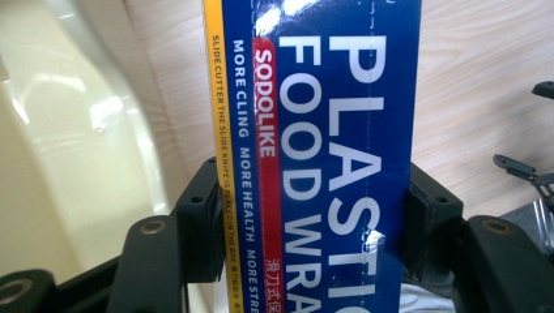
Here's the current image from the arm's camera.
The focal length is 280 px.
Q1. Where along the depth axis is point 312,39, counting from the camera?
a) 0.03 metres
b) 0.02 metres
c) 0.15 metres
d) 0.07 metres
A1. d

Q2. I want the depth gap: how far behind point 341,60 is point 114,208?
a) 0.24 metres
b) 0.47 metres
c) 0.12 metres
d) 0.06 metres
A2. a

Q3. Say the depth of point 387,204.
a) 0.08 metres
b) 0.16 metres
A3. a

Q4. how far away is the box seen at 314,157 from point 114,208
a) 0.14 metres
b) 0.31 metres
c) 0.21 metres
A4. b

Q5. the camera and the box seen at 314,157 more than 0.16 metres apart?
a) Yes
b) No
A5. b

